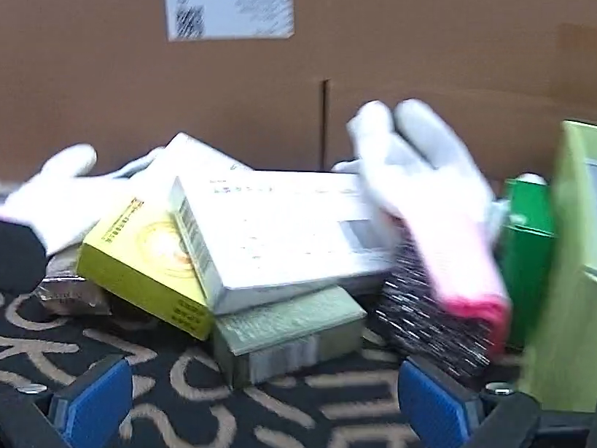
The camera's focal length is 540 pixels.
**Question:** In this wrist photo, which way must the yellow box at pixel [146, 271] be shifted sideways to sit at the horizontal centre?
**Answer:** right

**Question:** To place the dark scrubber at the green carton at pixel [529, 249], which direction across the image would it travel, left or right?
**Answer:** right

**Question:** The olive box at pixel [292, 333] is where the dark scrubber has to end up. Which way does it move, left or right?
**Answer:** left

